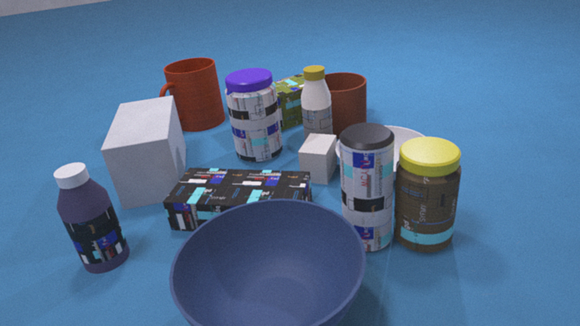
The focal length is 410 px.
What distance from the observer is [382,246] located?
1.453 ft

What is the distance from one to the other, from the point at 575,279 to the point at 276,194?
309 mm

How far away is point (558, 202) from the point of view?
0.488 meters

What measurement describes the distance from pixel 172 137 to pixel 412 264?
35.2 centimetres

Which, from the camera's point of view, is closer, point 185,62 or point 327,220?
point 327,220

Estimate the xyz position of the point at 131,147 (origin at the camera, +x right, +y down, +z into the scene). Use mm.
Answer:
(-200, -19, 520)

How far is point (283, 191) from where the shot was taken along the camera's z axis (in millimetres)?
485

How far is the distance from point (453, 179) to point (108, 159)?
15.99 inches

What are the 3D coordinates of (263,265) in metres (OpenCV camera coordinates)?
(-0.028, 0.108, 0.433)

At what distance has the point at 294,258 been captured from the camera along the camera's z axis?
0.432m

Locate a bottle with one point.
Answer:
[90,220]

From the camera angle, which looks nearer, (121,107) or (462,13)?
(121,107)

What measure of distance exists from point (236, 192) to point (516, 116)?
1.623 feet

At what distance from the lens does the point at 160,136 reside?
531 mm

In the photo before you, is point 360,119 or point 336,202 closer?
point 336,202

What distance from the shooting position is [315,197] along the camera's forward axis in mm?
544

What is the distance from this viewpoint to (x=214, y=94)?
743 millimetres

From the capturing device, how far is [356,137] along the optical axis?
392mm

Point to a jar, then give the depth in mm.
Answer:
(426, 193), 394 mm
